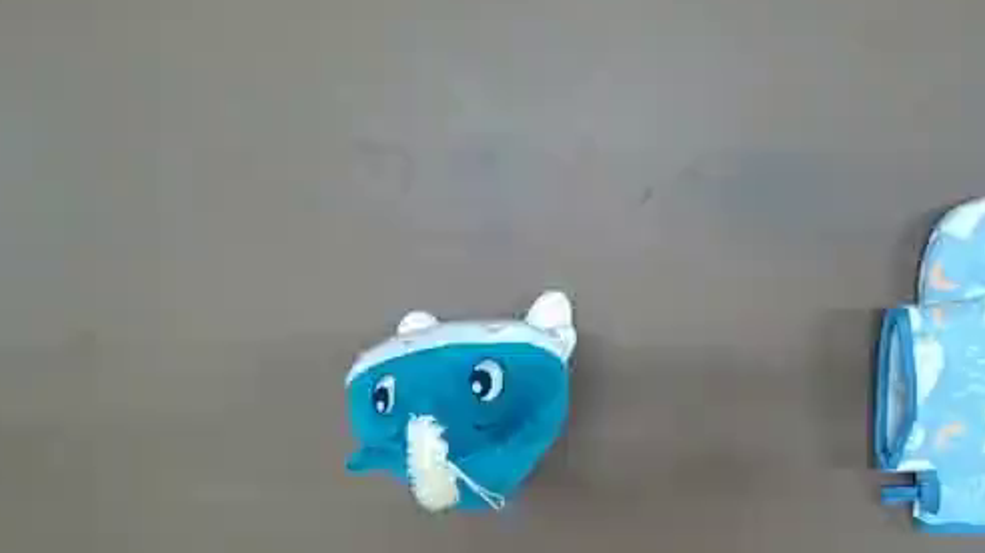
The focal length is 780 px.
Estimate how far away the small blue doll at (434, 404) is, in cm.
47.2
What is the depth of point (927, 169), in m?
0.584
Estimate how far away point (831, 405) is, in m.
0.615
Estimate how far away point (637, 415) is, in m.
0.621
